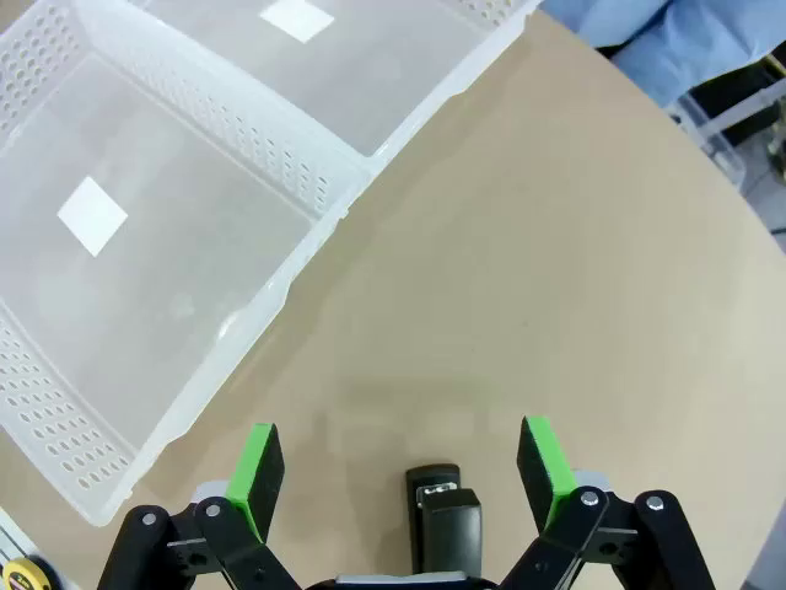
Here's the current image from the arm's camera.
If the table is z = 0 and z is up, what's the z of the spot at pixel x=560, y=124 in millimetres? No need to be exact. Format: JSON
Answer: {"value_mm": 0}
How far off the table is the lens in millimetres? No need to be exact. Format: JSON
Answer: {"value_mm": 264}
